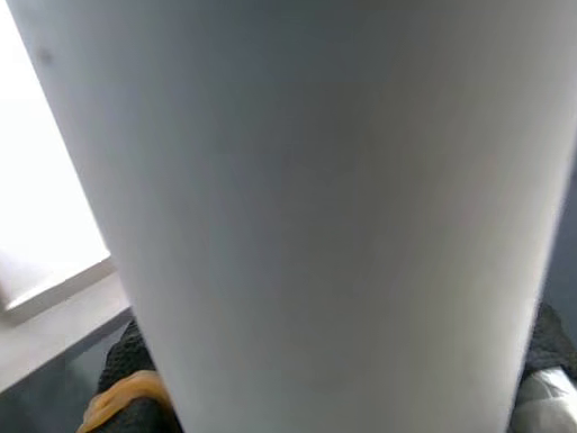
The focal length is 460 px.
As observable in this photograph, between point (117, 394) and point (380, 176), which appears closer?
point (380, 176)

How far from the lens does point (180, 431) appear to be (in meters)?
0.066

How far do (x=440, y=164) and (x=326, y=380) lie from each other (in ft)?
0.101

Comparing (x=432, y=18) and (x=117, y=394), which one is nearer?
(x=432, y=18)

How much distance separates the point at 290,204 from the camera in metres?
0.045

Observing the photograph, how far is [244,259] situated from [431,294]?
0.021 meters

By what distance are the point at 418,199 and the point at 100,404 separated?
5.2 cm

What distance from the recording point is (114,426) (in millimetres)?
62

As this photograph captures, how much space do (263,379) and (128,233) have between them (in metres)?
0.024

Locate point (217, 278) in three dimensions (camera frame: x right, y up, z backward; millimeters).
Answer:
(-8, -7, -49)

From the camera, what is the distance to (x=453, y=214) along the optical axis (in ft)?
0.152

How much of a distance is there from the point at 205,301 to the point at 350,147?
24mm

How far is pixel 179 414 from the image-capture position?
63 mm

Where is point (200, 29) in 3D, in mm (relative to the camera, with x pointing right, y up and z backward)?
(-8, 16, -39)

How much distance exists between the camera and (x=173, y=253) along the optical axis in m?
0.049

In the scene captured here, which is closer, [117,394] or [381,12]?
[381,12]

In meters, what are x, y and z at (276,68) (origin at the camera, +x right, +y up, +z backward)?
(-0.001, 0.013, -0.040)

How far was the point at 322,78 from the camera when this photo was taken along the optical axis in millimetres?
40

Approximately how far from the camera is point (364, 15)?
0.125 feet

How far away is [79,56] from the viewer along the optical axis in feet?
0.137
